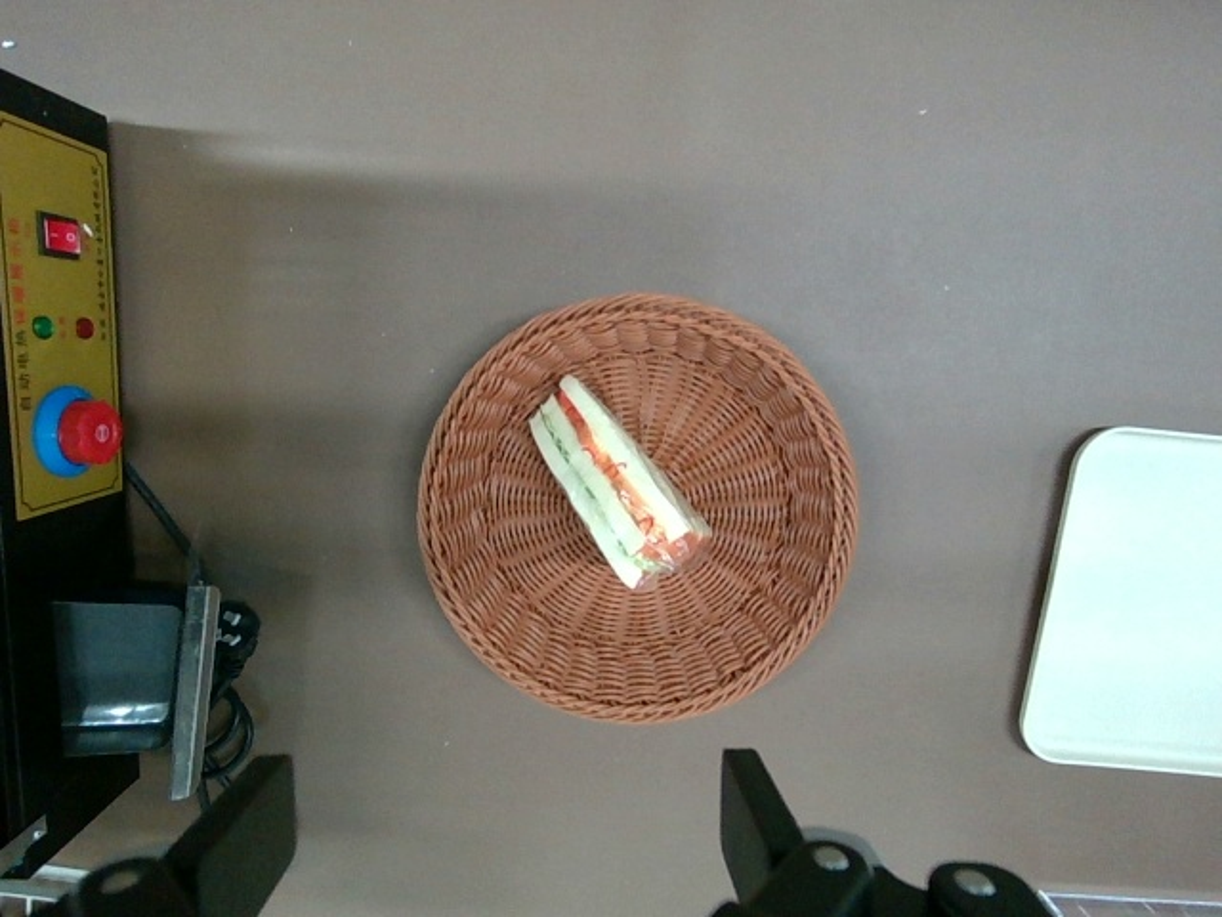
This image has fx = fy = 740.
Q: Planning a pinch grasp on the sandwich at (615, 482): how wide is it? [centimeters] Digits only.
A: 5.6
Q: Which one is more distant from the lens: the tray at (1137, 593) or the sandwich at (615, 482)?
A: tray
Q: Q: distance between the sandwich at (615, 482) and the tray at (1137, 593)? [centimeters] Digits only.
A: 42.2
